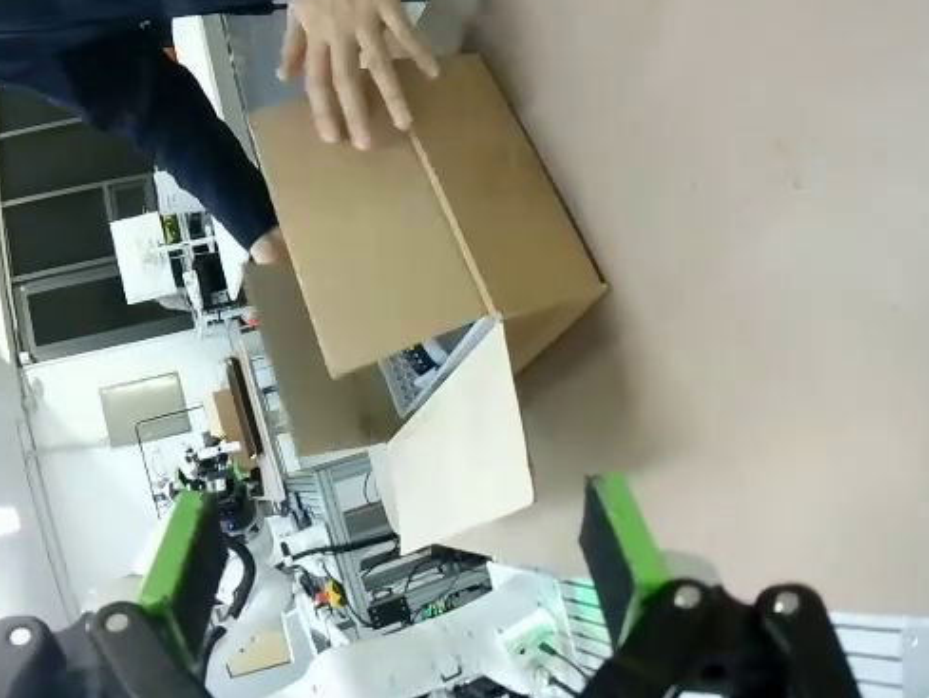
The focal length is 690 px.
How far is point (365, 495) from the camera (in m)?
2.54
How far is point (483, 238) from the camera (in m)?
0.50
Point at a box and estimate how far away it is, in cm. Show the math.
Location: (436, 232)
Edges: (374, 138), (499, 516)
Span in pixels = sqrt((499 - 374)**2 + (516 - 138)**2) = 398 px
Physical span ~ 30.7 cm
Distance from the camera = focal length * physical span / span in pixels = 690 * 30.7 / 398 = 53.2 cm
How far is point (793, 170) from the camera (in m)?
0.33
